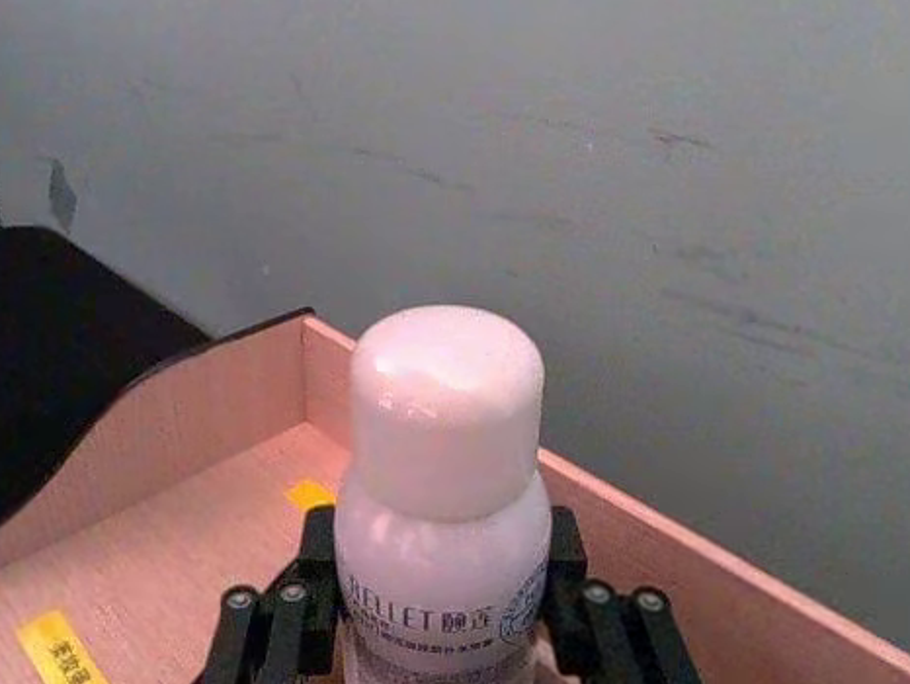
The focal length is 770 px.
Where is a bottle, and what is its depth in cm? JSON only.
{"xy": [444, 509], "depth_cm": 12.4}
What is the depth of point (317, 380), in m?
0.34
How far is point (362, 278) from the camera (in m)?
0.45
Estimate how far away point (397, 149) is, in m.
0.39
